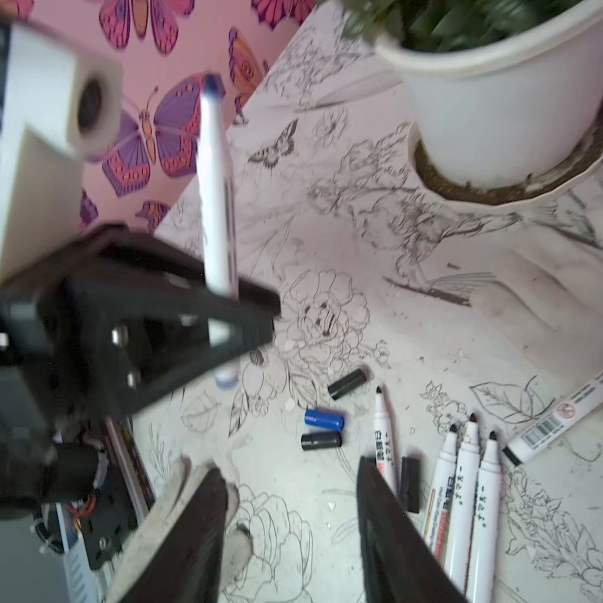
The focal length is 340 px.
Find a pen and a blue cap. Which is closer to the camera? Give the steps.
Pen: at (215, 170), depth ~ 12.3 cm
Blue cap: at (319, 419), depth ~ 30.1 cm
Depths: 12.3 < 30.1
Closer: pen
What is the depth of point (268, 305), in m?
0.15
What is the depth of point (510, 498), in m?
0.23
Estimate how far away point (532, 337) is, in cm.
24.7
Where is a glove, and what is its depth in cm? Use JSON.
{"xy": [574, 302], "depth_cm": 24.0}
